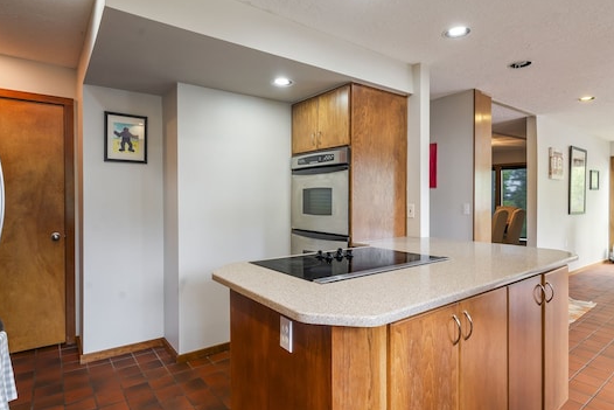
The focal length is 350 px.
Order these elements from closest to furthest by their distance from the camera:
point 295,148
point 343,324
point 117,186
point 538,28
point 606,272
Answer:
point 343,324 < point 538,28 < point 117,186 < point 295,148 < point 606,272

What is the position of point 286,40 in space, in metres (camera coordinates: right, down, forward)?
(-0.12, -0.99, 2.06)

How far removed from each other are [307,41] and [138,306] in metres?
2.35

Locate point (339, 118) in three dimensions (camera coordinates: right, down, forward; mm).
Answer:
(242, -659, 2645)

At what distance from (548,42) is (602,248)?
19.2ft

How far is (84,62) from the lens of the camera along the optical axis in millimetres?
2298

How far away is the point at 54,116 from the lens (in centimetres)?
276

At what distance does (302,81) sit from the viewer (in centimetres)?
250

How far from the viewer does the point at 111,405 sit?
204cm

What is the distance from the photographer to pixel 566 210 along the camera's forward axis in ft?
17.3

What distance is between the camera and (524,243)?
6.14 metres

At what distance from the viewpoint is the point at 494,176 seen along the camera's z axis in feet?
24.9

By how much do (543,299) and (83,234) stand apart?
9.59 ft

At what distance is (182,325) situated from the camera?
2.59m

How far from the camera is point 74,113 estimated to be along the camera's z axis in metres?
2.82

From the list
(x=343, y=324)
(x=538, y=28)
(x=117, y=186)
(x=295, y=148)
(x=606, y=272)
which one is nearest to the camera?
(x=343, y=324)

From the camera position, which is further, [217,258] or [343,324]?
[217,258]

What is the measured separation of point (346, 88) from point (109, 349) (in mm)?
2662

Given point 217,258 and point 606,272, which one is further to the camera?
point 606,272

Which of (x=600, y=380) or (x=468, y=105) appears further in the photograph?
(x=468, y=105)

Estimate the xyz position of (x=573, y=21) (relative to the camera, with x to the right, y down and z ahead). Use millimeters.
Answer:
(1576, -1087, 2081)

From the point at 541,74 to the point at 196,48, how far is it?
2.82 m

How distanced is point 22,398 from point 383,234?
2598mm
